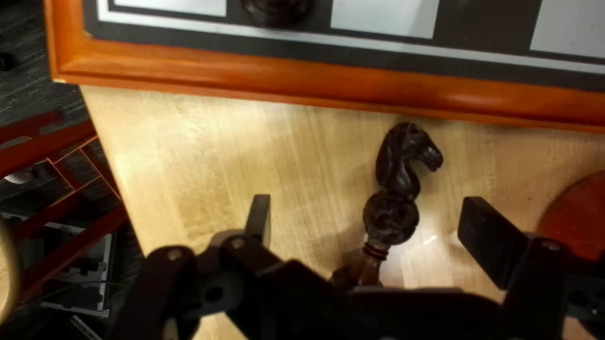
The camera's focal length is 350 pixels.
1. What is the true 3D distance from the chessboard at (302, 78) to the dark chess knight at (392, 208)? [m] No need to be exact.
About 0.07 m
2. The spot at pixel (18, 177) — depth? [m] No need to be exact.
About 1.10 m
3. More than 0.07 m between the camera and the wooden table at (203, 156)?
Yes
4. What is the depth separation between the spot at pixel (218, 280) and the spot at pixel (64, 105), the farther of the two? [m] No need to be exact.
About 1.02 m
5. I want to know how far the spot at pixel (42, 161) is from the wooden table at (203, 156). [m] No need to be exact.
About 1.25 m
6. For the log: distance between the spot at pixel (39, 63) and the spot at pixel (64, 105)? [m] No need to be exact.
About 0.14 m
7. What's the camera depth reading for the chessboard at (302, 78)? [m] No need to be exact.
About 0.14 m
